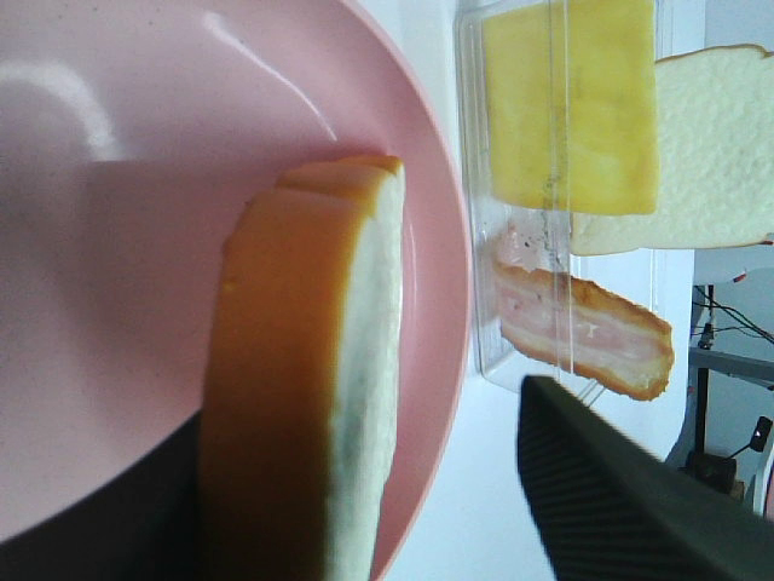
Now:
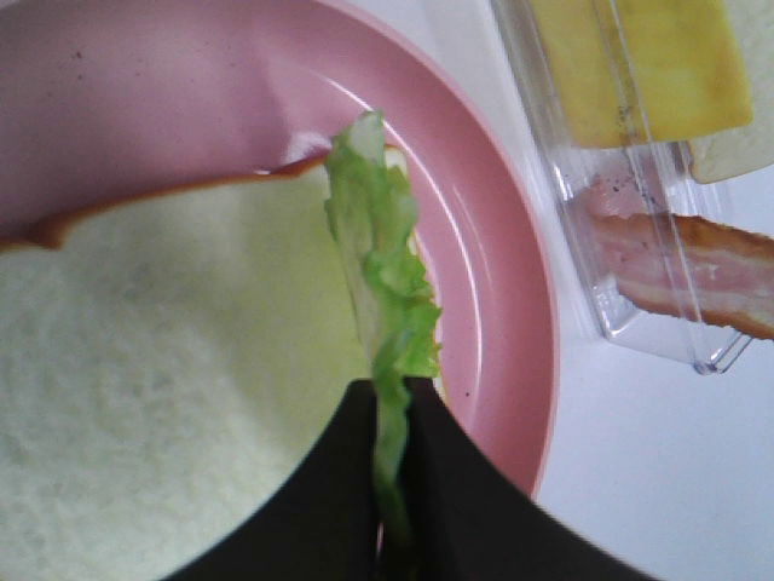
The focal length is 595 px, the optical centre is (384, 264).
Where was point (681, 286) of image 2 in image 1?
[563, 339]
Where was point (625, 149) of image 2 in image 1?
[545, 212]
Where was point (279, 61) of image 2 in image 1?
[290, 48]
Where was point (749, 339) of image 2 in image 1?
[601, 390]
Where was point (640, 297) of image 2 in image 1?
[523, 342]
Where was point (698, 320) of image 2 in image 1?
[570, 370]
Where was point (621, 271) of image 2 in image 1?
[511, 317]
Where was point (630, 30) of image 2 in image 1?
[575, 113]
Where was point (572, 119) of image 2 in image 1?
[502, 174]
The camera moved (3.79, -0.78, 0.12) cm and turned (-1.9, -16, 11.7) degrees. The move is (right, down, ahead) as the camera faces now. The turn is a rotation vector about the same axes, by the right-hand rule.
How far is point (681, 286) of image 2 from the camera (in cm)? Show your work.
In image 1: (563, 339)
Lens distortion: small
With the camera's turn undone = (563, 339) rotated by (1.9, 16, -11.7) degrees = (776, 267)
Shift in x = 776 - 681 = 95 px
Pixels from centre = 776 - 384 = 392 px
Depth = (focal length · move right - pixels from centre · move ahead) / shift = (595 · 3.79 - 392 · 0.12) / 95 = (2255.05 - 47.04) / 95 = 2208.01 / 95 = 23.2 cm
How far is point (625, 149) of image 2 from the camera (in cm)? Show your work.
In image 1: (545, 212)
Lens distortion: small
With the camera's turn undone = (545, 212) rotated by (1.9, 16, -11.7) degrees = (725, 130)
Shift in x = 725 - 625 = 100 px
Pixels from centre = 725 - 384 = 341 px
Depth = (focal length · move right - pixels from centre · move ahead) / shift = (595 · 3.79 - 341 · 0.12) / 100 = (2255.05 - 40.92) / 100 = 2214.13 / 100 = 22.1 cm
